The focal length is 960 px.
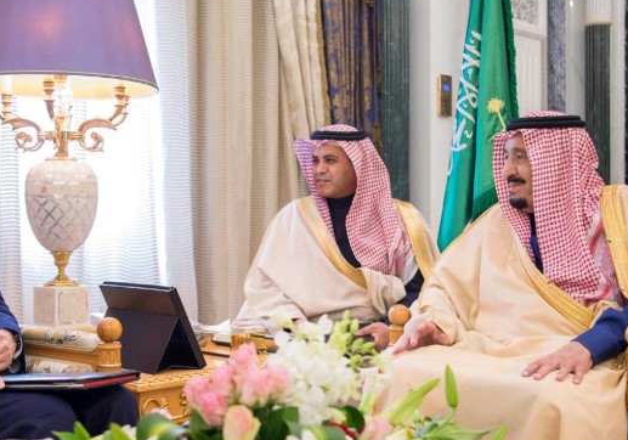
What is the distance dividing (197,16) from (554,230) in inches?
96.4

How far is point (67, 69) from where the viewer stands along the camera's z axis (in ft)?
9.47

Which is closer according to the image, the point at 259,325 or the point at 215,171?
the point at 259,325

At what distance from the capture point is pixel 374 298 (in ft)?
12.0

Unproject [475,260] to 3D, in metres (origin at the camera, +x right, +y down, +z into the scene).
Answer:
(0.55, 0.14, 3.29)

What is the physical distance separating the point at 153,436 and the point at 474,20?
3.80 meters

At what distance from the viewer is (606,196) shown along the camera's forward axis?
309cm

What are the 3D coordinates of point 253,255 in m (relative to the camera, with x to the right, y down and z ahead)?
(-0.32, 0.19, 5.06)

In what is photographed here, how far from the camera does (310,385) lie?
1.28 m

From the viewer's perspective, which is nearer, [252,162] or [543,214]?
[543,214]

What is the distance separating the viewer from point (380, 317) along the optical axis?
3729 millimetres

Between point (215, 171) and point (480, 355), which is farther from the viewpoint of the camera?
point (215, 171)

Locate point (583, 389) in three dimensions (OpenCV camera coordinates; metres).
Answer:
(0.72, 0.45, 2.62)

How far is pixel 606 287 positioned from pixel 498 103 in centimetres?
168

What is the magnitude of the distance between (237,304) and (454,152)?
1.34 meters

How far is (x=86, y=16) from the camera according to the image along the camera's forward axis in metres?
2.97

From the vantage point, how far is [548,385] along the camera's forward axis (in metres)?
2.62

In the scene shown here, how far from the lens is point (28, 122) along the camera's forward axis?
3.25 metres

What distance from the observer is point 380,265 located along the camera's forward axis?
3770mm

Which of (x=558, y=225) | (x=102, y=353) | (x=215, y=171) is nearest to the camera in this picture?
(x=102, y=353)

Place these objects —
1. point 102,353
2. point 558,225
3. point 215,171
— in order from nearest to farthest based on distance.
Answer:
point 102,353, point 558,225, point 215,171

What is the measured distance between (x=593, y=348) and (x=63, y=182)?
167 centimetres

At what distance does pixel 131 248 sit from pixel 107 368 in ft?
6.27
